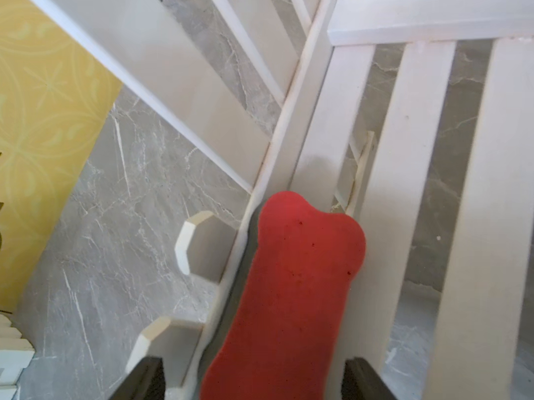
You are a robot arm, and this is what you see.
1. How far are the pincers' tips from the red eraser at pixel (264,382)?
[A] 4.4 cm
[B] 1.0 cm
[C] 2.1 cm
[B] 1.0 cm
